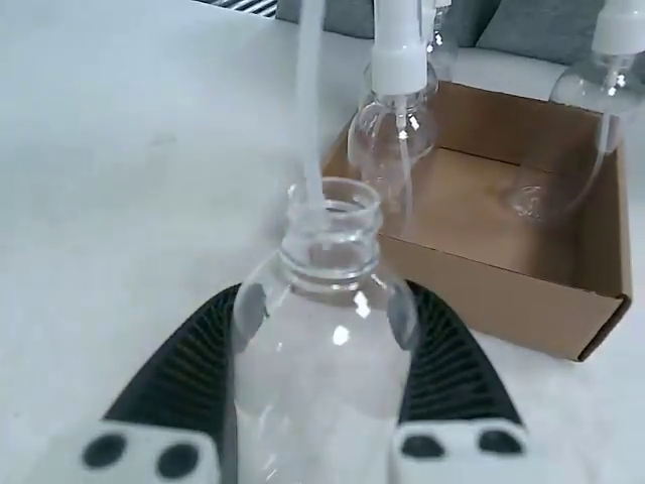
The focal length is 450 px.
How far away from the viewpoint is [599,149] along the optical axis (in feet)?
0.851

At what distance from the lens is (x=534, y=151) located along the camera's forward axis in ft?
0.981

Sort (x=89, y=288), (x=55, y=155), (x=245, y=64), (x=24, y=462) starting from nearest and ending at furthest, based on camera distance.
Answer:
(x=24, y=462) < (x=89, y=288) < (x=55, y=155) < (x=245, y=64)

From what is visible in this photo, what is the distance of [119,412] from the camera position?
80 millimetres

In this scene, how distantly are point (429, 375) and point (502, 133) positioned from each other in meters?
0.286

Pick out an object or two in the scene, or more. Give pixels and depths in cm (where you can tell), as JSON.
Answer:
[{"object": "clear open-necked bottle", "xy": [325, 334]}, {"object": "cardboard box", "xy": [484, 287], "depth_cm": 22.7}]

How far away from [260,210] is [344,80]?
0.787 ft

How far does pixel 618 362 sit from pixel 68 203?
14.66 inches

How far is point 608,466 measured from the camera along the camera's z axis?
208 mm

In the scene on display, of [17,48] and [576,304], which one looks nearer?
[576,304]

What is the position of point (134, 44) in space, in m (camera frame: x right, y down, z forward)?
(-0.249, -0.249, 0.574)

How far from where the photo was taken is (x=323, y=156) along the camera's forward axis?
0.394 meters

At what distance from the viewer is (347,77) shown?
50.8 cm

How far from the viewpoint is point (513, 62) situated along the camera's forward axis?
42.7 cm

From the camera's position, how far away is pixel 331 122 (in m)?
0.441

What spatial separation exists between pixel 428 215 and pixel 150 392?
10.89 inches

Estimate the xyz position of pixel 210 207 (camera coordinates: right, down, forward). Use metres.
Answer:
(-0.091, -0.026, 0.338)

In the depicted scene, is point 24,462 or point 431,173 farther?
point 431,173
